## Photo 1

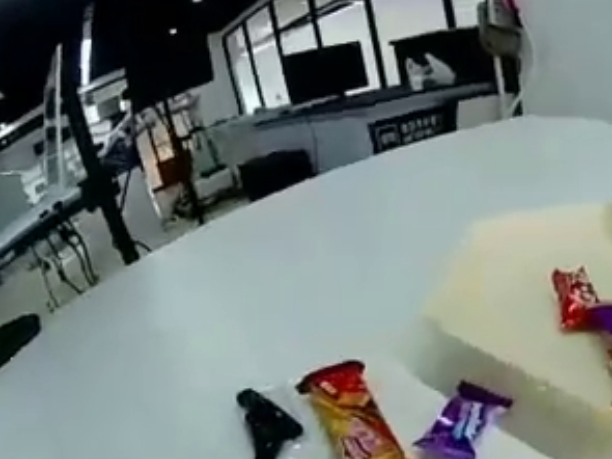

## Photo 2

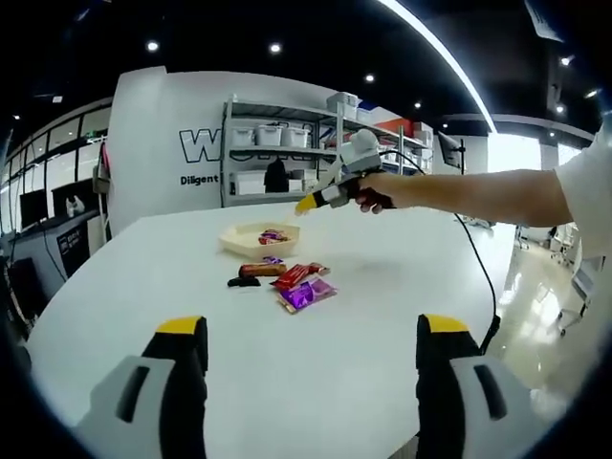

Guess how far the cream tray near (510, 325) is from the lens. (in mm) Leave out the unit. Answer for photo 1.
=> 209
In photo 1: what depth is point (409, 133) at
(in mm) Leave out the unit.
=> 2139
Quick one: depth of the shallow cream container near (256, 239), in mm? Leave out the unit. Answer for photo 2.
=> 532
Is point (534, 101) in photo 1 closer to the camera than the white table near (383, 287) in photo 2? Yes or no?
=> No.
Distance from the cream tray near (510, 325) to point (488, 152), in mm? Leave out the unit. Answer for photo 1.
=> 483
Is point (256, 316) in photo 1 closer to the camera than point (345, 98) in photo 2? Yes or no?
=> Yes.
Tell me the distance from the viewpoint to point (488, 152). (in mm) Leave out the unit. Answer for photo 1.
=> 628
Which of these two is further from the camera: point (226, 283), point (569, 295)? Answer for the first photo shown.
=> point (226, 283)
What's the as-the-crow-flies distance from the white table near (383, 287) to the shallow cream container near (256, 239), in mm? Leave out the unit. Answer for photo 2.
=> 350
